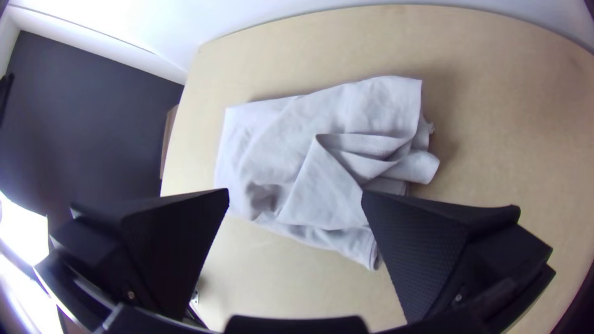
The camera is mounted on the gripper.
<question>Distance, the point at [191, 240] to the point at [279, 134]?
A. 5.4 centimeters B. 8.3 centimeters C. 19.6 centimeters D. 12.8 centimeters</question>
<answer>C</answer>
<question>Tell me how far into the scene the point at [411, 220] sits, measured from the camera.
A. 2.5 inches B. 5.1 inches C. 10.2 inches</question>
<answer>A</answer>
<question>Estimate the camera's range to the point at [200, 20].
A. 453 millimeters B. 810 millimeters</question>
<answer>A</answer>
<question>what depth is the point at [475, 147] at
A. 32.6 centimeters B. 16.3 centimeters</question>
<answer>B</answer>
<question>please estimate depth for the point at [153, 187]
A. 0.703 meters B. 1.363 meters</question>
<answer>B</answer>
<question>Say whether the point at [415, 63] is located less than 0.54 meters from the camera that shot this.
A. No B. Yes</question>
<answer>B</answer>
